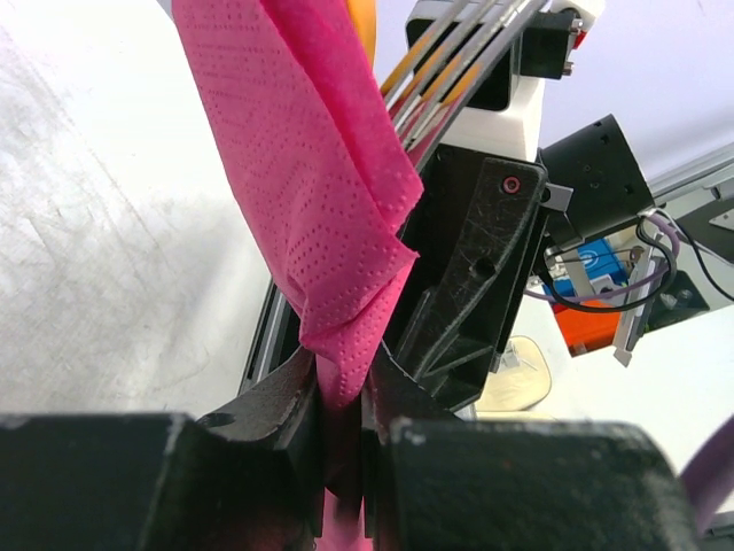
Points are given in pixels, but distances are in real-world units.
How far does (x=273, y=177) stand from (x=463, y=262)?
0.095 meters

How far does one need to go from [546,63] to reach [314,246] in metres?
0.133

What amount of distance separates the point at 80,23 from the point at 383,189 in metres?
0.442

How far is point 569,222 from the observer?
0.238 metres

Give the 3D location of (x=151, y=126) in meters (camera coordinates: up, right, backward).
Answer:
(0.142, -0.197, -0.414)

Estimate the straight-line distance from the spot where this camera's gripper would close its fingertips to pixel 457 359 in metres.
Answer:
0.057

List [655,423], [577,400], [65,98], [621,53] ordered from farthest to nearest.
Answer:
[577,400]
[655,423]
[621,53]
[65,98]

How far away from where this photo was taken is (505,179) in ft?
0.559

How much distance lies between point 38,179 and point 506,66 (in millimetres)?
294

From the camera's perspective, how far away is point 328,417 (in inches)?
3.37

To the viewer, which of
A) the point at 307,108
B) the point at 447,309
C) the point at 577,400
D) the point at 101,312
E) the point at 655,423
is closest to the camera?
the point at 307,108

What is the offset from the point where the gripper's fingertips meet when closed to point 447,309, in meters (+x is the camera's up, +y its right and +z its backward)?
(0.007, 0.035, -0.016)

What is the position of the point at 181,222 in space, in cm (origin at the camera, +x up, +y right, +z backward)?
(5.1, -16.1, -39.5)

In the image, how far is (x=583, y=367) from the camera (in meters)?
2.494

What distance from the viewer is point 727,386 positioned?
2.152 m

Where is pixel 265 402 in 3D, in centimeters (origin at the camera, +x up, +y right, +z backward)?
(-2.2, -1.8, -8.3)

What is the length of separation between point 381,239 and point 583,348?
2.803 meters

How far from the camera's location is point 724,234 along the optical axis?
0.675 m

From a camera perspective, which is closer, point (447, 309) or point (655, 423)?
point (447, 309)

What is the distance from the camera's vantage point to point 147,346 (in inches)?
12.29

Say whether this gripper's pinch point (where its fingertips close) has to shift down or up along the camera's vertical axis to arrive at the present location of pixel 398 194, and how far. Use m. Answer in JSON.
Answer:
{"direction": "up", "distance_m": 0.033}

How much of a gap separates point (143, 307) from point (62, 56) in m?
0.214

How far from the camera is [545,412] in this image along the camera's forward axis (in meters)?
2.446

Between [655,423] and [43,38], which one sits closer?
[43,38]

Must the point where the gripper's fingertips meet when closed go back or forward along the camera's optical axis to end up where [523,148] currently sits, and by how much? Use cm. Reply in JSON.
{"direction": "forward", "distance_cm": 3.3}

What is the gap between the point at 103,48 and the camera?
0.400m

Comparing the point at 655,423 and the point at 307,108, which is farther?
the point at 655,423
